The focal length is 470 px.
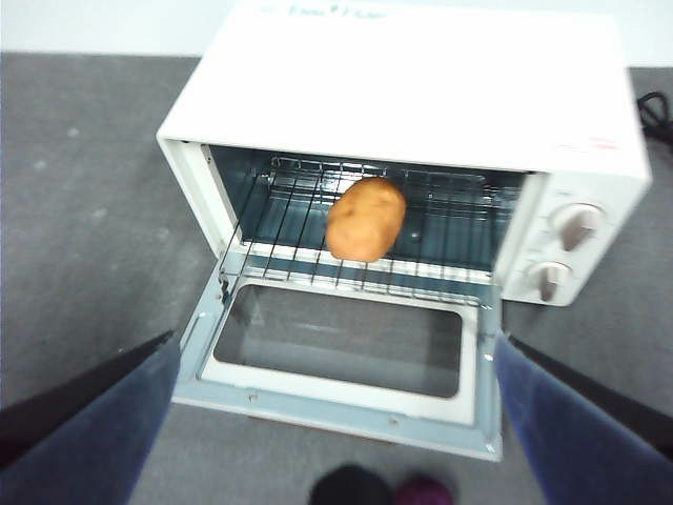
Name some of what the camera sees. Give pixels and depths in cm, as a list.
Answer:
- oven door [338,363]: 46.3 cm

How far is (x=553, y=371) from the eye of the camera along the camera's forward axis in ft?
0.352

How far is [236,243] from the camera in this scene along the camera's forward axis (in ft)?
1.568

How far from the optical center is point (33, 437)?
76mm

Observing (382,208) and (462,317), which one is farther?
(462,317)

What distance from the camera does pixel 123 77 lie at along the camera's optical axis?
74.6cm

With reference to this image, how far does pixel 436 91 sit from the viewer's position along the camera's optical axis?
373mm

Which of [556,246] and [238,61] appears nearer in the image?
[556,246]

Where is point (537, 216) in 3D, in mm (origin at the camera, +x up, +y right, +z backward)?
(26, 146, -361)

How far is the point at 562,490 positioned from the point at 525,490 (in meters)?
0.339

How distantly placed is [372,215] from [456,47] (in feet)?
0.523

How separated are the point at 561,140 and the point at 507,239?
9.2 centimetres

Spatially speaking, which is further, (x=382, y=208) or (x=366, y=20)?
(x=366, y=20)

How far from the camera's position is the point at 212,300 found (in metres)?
0.469

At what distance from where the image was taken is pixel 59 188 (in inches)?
24.05

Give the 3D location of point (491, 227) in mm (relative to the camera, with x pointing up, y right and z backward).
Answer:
(24, 152, -491)

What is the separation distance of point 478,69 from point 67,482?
1.275 feet

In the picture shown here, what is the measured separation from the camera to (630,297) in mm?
487
